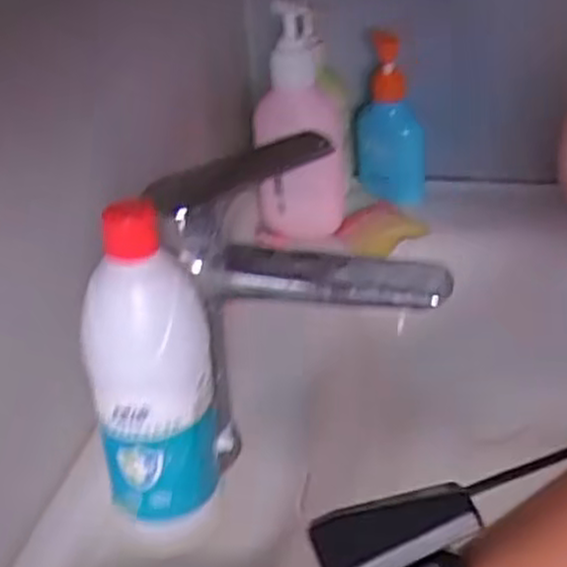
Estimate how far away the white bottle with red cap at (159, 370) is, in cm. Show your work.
Endpoints: (128, 199), (166, 539)
True size ~ 17.7 cm
Apparent size = sqrt((166 - 128)**2 + (539 - 199)**2) = 342 px
Focal length ~ 760 px
Depth = focal length * true size / apparent size = 760 * 17.7 / 342 = 39.3 cm
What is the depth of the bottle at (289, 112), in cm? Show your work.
Endpoints: (289, 1), (309, 243)
True size ~ 23.1 cm
Apparent size = sqrt((309 - 289)**2 + (243 - 1)**2) = 243 px
Depth = focal length * true size / apparent size = 760 * 23.1 / 243 = 72.2 cm
